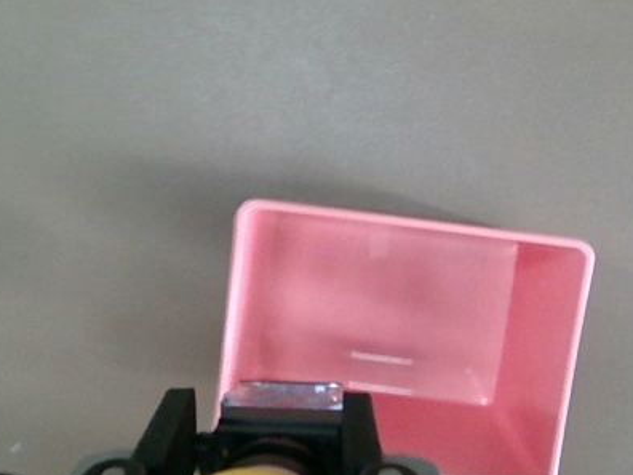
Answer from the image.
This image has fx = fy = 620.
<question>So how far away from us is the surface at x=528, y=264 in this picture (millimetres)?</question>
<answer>Roughly 303 mm.</answer>
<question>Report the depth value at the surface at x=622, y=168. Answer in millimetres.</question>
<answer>Roughly 310 mm.</answer>
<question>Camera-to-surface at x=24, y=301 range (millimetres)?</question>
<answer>Roughly 326 mm.</answer>
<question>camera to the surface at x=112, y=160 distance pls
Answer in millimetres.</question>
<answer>Roughly 314 mm.</answer>
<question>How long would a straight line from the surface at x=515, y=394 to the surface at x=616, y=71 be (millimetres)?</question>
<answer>Roughly 167 mm.</answer>
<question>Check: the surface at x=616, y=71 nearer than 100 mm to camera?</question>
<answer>Nope.</answer>
